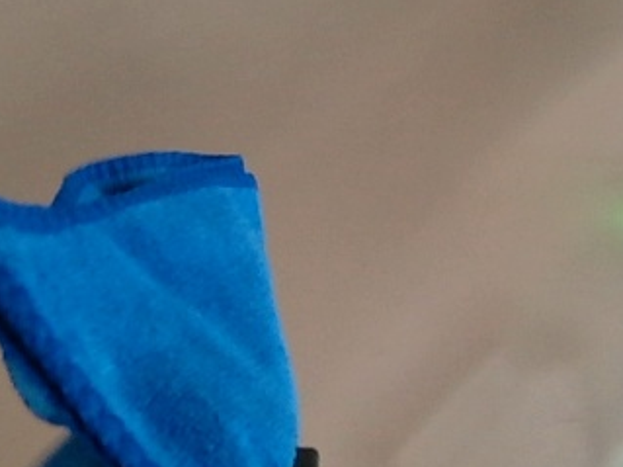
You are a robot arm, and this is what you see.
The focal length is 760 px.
checking depth order, the point at (114, 174) or the point at (22, 174) nearer the camera?
Answer:
The point at (114, 174).
I need the actual distance from the point at (317, 251) to the point at (22, 174), not the on-screen one. (Unit: meters) A rough figure will do.
Answer:
0.23 meters.
please estimate depth for the towel at pixel (157, 354)
(Unit: meters) A rough figure will do.
Answer:
0.14 meters.
How far does the point at (317, 32) lie from the point of view of this shot, in meters? A rough figure will do.
Answer:
0.53 meters.
Give me the range from the camera to the point at (385, 466). (Unit: meters) A rough figure will do.
Answer:
0.69 meters.
